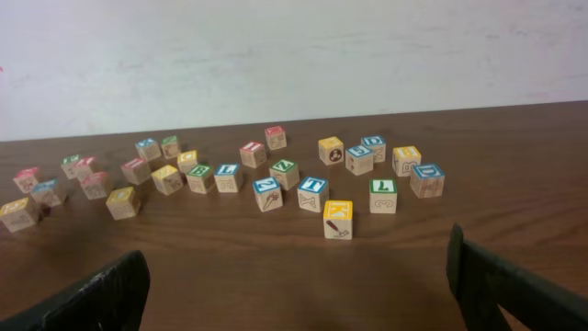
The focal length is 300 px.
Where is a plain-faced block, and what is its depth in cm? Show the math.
Position in the image: (427, 176)
Edge pixels: (427, 164), (427, 197)
Apparent size = 197 − 164 = 33 px
True size ≈ 4.1 cm
Depth = focal length × true size ÷ apparent size = 300 × 4.1 ÷ 33 = 37.3 cm
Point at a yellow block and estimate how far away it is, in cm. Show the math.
Position in the image: (337, 208)
Edge pixels: (324, 210), (352, 210)
Apparent size = 352 − 324 = 28 px
True size ≈ 2.9 cm
Depth = focal length × true size ÷ apparent size = 300 × 2.9 ÷ 28 = 31.1 cm
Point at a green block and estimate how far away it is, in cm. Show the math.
Position in the image: (380, 185)
Edge pixels: (370, 186), (396, 186)
Apparent size = 396 − 370 = 26 px
True size ≈ 2.9 cm
Depth = focal length × true size ÷ apparent size = 300 × 2.9 ÷ 26 = 33.5 cm
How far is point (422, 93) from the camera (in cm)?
56.9
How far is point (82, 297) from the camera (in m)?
0.067
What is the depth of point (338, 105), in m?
0.598
